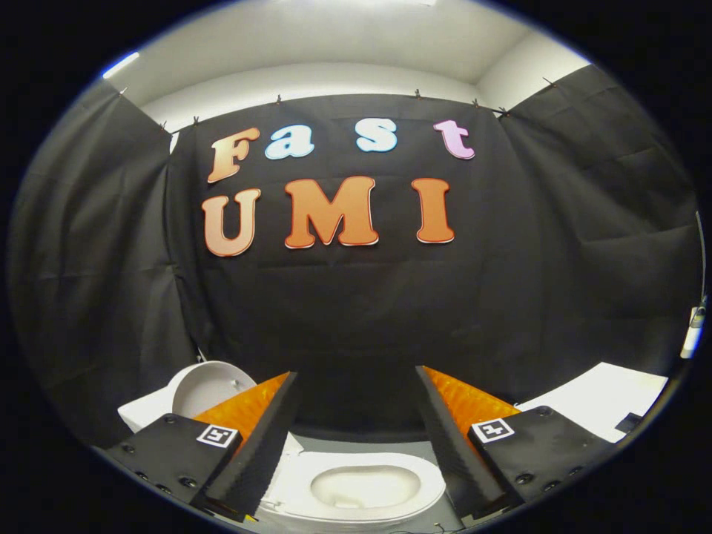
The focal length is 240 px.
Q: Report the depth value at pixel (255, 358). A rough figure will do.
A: That's 41 inches.
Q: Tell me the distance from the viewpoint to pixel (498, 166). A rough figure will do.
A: Roughly 39 inches from the viewpoint.
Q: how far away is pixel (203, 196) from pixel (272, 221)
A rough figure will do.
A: Around 18 inches.
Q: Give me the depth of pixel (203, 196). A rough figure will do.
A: The camera is 40 inches from pixel (203, 196).
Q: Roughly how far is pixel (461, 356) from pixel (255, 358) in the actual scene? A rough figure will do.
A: Estimated: 39 inches.
